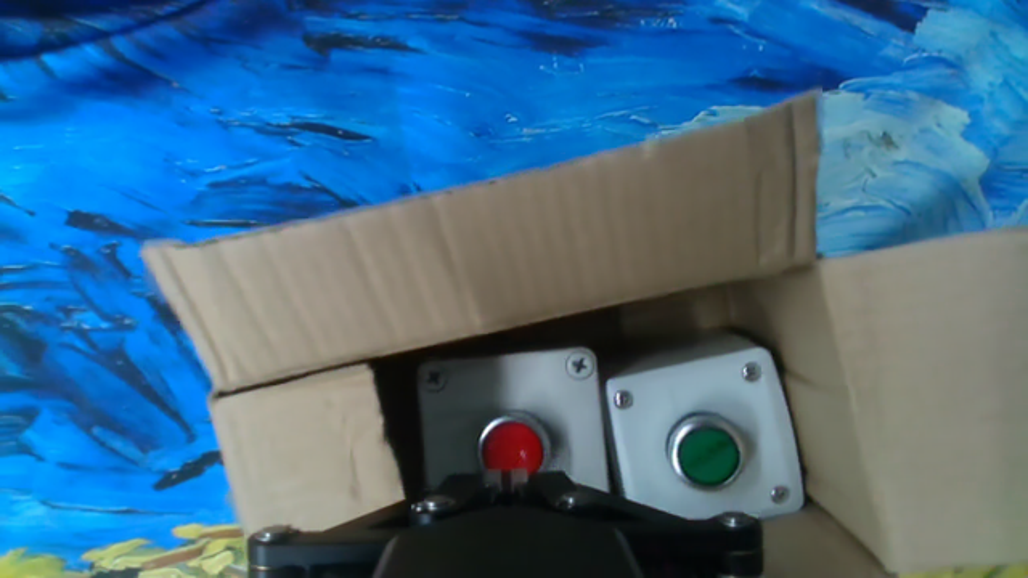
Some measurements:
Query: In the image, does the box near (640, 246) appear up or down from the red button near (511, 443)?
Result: up
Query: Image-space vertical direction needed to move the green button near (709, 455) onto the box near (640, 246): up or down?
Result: up
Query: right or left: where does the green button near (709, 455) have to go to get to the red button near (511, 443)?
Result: left
